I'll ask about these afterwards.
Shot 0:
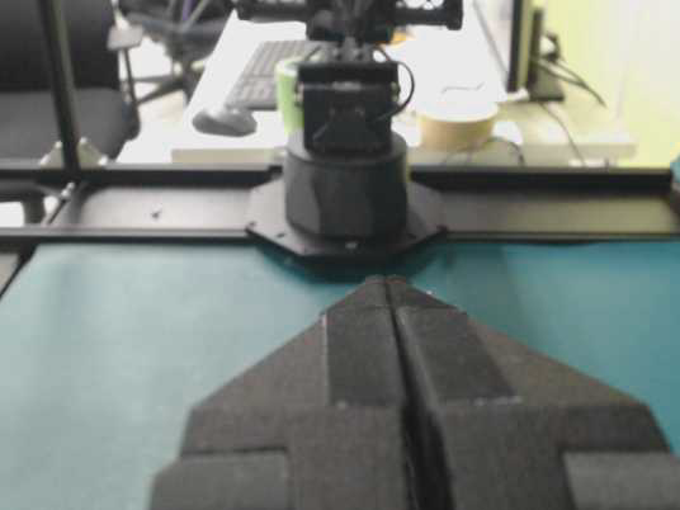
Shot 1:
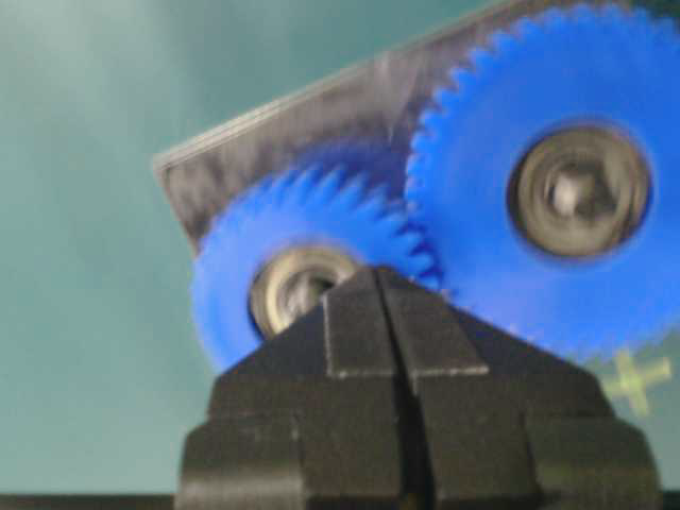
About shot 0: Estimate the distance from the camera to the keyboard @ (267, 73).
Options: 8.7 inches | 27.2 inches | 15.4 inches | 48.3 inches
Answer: 48.3 inches
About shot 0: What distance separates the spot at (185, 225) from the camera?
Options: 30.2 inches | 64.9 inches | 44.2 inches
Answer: 30.2 inches
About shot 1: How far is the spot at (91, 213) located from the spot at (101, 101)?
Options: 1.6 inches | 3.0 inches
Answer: 1.6 inches
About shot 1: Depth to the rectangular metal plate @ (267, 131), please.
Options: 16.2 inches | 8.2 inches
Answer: 8.2 inches
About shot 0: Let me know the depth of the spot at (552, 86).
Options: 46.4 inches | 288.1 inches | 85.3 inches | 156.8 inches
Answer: 46.4 inches
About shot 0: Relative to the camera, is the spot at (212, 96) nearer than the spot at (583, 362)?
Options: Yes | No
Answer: No
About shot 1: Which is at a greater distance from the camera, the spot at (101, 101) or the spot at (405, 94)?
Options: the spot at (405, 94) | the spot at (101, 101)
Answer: the spot at (101, 101)
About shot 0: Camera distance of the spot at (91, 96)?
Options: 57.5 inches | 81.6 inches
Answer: 81.6 inches
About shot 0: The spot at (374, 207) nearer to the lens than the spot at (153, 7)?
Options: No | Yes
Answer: Yes
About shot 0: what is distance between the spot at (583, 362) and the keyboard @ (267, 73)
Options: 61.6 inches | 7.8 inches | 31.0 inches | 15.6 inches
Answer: 31.0 inches
